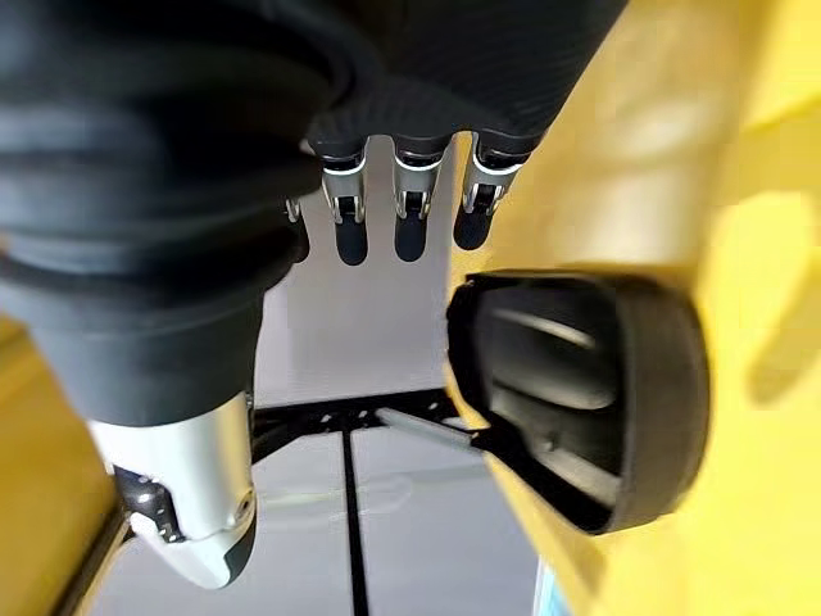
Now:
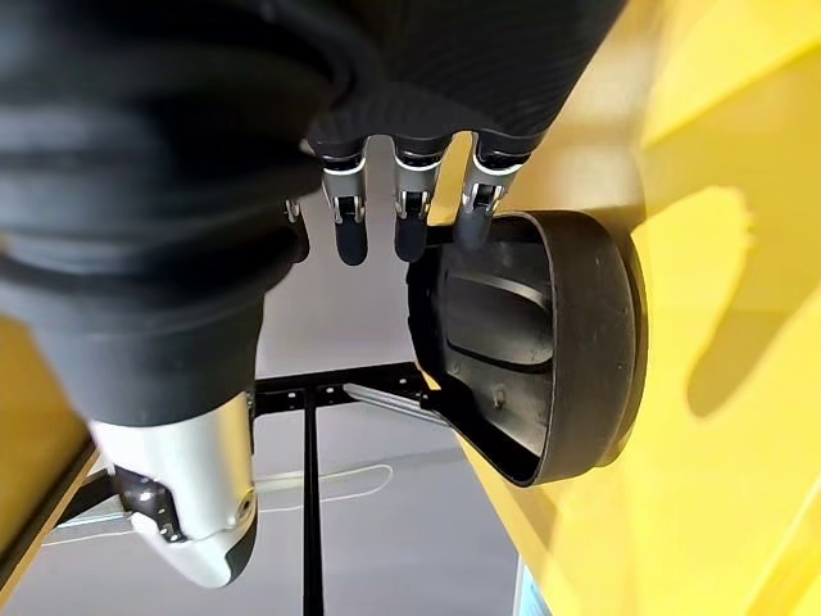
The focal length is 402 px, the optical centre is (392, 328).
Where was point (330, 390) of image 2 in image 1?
[361, 415]
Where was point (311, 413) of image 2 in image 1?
[346, 438]
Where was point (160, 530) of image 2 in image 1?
on the gripper
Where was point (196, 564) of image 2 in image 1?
on the gripper
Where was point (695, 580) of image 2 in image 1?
out of view
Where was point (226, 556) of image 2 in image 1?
on the gripper
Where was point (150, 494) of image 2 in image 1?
on the gripper
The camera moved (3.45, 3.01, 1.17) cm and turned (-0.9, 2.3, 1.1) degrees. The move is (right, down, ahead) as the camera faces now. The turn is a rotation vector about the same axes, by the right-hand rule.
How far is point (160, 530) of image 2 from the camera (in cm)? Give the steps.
Match in image 1: it moves with the camera, so can't triangulate
Depth ≈ 7.8 cm
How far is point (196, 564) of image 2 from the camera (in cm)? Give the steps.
Match in image 1: it moves with the camera, so can't triangulate
Depth ≈ 8.5 cm
